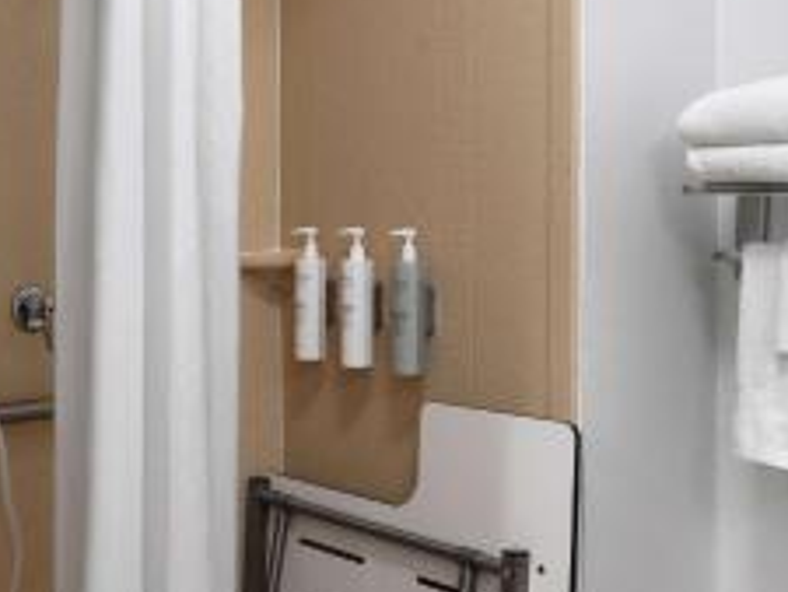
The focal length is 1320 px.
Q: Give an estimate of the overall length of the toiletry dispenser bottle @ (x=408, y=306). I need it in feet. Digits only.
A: 0.6
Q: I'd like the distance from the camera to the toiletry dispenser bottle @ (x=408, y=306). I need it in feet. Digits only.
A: 5.8
